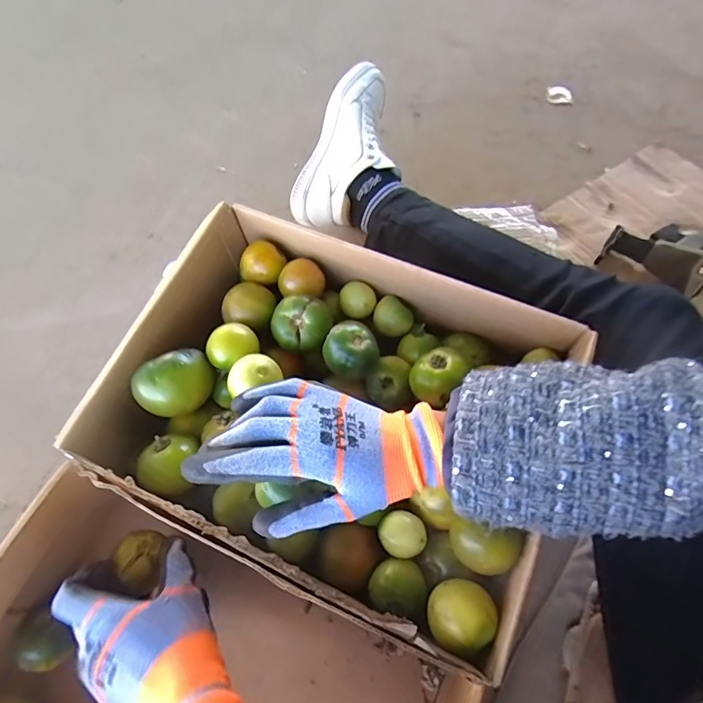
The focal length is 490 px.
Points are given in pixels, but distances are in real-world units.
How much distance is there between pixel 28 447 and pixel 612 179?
35.12 inches

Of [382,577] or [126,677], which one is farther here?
[382,577]

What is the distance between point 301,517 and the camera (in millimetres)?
315

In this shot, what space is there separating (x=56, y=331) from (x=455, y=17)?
0.92 meters

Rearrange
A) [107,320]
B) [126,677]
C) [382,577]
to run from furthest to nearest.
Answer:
[107,320], [382,577], [126,677]

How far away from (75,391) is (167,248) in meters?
0.24

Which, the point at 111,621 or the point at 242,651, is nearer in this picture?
the point at 111,621

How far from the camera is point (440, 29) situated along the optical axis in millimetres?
951

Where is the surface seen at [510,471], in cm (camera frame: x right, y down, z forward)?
(10.0, 7.6, 30.6)

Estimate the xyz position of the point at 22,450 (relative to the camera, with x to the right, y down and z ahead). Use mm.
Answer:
(-405, 121, 596)

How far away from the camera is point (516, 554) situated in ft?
1.11

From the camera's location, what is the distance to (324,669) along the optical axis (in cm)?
39.7

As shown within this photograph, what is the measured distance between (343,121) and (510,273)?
31.5 centimetres

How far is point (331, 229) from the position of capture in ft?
2.06

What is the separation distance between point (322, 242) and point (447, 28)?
759 millimetres

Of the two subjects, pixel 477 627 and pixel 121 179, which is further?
pixel 121 179

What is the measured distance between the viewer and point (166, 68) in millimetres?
1057

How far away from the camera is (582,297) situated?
0.42 meters

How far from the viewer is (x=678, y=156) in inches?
29.52

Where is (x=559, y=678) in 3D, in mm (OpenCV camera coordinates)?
(188, 295, 438)

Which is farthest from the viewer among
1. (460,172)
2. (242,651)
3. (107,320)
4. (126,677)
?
(460,172)

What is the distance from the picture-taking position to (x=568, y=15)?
3.088 ft

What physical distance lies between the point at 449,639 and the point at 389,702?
11.5cm
